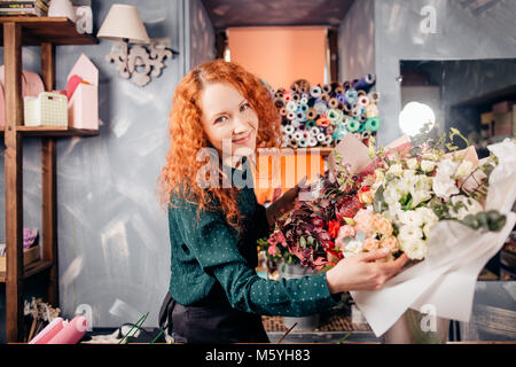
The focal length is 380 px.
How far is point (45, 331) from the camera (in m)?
0.728
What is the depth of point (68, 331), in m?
0.716
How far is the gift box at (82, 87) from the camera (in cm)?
189.5
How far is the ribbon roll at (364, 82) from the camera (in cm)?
189.3
